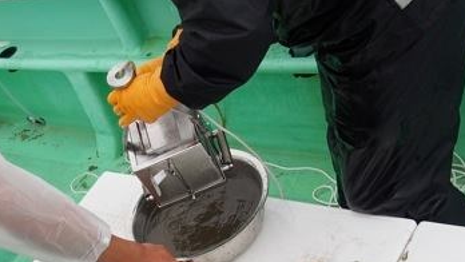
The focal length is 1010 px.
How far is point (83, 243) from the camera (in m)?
1.991
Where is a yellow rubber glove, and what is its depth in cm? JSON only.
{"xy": [142, 96], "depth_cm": 211.5}
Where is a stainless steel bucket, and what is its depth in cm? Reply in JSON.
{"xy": [209, 217], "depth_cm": 217.7}
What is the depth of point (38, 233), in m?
1.938
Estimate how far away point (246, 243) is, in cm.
207.1
